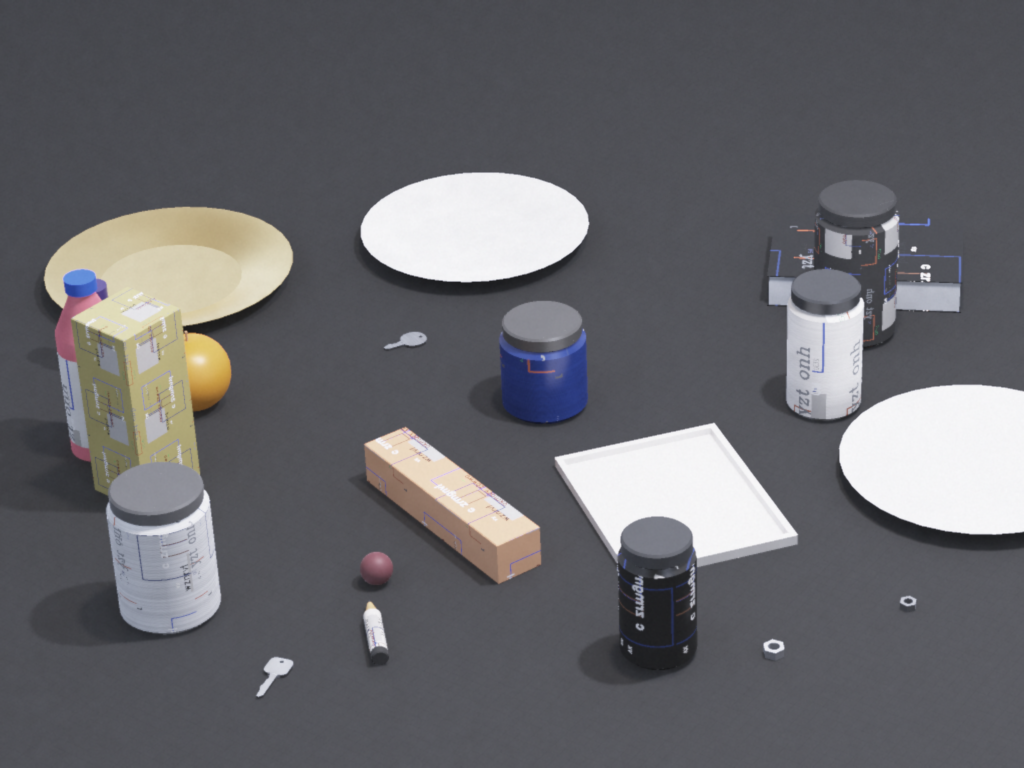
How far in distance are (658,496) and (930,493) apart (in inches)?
9.73

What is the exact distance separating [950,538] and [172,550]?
2.259 feet

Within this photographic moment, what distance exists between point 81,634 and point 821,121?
46.82 inches

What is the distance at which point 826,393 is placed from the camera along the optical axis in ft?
8.613

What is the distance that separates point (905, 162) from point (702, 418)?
57.6cm

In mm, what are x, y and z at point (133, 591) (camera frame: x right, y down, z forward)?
(-324, 177, 2378)

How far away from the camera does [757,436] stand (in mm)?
2630

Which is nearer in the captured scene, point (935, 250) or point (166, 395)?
point (166, 395)

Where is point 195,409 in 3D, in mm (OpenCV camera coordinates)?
(-306, 25, 2689)

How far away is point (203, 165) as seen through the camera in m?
3.158

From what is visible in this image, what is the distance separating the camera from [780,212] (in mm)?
3007

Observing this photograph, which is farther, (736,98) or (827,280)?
(736,98)

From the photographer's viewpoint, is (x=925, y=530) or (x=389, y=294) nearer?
(x=925, y=530)

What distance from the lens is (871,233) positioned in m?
2.685

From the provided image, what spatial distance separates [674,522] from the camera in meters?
2.305

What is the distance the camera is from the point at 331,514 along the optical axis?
254.7 centimetres

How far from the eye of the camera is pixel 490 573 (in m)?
2.449
